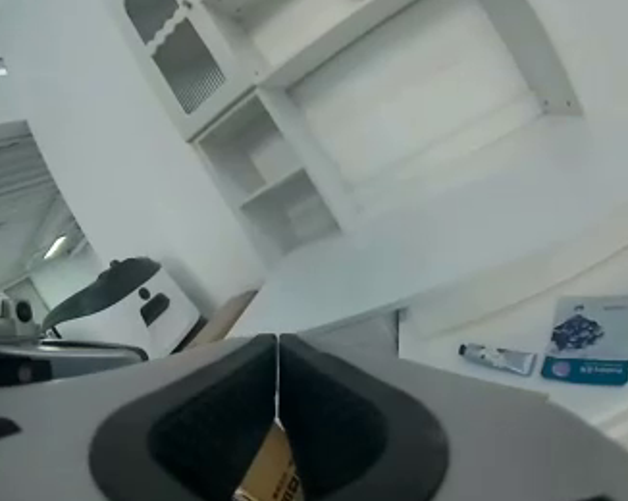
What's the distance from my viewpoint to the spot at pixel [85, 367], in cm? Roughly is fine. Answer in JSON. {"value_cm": 16}
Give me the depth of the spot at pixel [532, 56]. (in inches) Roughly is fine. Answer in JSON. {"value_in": 23}
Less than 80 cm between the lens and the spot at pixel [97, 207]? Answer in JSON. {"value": false}
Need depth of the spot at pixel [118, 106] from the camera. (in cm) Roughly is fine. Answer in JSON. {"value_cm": 110}
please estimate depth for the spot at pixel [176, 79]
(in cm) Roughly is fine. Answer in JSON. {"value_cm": 72}
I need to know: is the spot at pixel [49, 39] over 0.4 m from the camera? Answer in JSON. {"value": true}
